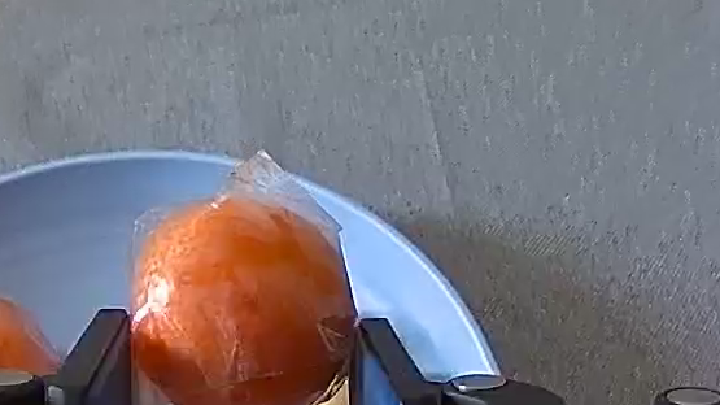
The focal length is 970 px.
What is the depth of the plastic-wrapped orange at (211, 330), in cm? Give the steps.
Actual size: about 3.4 cm
Endpoints: (143, 379), (339, 241)
Apparent size = sqrt((339 - 143)^2 + (379 - 241)^2) = 240 px
Depth = focal length * actual size / apparent size = 970 * 3.4 / 240 = 13.7 cm
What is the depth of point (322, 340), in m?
0.128
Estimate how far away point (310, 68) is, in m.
0.329
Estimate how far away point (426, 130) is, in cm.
29.9
